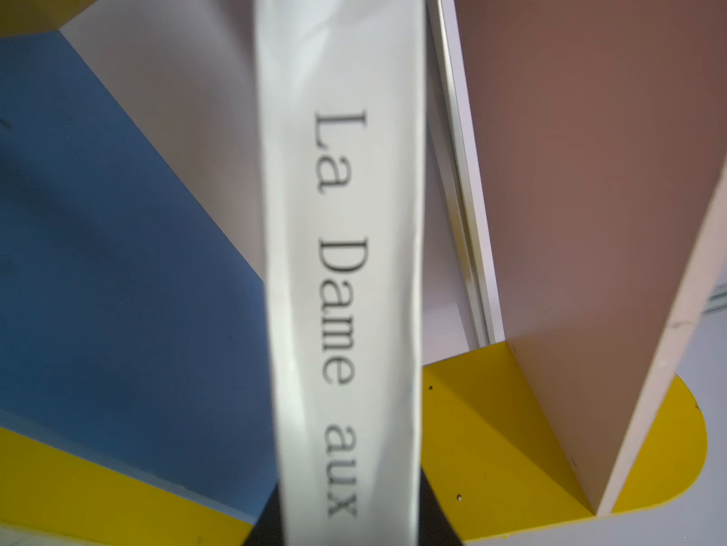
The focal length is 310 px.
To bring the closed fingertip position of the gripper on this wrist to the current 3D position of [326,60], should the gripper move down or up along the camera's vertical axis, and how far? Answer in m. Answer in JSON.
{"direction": "up", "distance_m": 0.078}

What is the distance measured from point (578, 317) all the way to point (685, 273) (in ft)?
0.311

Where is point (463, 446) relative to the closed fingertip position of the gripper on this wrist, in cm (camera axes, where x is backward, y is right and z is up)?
(-29.7, 12.9, -15.3)

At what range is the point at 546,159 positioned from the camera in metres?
0.163

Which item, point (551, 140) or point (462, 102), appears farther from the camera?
point (462, 102)

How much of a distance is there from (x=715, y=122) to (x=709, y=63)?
1.3cm

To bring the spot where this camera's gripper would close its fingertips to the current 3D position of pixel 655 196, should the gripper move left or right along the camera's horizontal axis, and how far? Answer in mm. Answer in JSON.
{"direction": "right", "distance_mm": 100}

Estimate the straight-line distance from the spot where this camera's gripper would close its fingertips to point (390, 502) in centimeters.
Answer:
4.1

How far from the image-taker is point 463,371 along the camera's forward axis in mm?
453

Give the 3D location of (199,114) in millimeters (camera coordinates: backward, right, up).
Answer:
(-295, -161, 146)

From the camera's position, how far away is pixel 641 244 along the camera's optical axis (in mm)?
119

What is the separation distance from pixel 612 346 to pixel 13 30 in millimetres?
362

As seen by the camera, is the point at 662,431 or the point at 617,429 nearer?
the point at 617,429

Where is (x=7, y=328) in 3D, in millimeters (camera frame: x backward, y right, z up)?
(-130, -156, -23)

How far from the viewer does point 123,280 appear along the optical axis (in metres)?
0.188

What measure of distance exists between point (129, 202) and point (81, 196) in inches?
1.27

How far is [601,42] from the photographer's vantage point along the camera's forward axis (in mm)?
103

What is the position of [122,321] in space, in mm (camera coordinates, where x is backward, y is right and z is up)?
(-180, -145, -27)

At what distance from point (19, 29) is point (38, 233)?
11.4 centimetres

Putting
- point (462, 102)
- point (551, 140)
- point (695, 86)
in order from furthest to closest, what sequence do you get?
point (462, 102), point (551, 140), point (695, 86)

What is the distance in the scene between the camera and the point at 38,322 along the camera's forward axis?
0.141 metres

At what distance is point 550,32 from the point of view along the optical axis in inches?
4.95

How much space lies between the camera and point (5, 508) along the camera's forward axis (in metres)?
0.200

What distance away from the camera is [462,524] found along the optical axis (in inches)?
13.53

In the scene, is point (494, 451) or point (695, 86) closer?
point (695, 86)

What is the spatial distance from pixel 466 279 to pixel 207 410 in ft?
1.227

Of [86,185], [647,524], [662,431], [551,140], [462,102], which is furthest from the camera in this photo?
[647,524]
